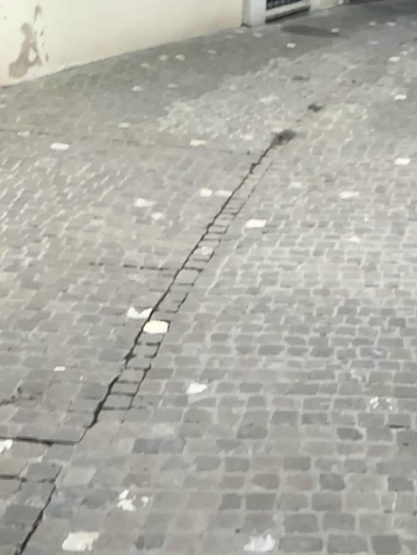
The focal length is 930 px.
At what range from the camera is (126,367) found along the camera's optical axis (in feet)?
11.5

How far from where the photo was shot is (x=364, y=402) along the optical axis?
124 inches

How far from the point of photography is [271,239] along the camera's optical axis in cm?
471

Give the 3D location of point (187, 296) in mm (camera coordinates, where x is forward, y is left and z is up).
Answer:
(4094, 89, -87)

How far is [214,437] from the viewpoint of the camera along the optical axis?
2.99 meters

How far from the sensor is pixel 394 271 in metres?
4.29

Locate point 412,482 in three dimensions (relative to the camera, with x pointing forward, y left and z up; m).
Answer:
(2.67, -0.60, -0.60)

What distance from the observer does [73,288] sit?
4188 mm

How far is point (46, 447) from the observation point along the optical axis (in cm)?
296

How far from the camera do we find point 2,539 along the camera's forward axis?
8.16ft

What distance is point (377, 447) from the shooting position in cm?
287
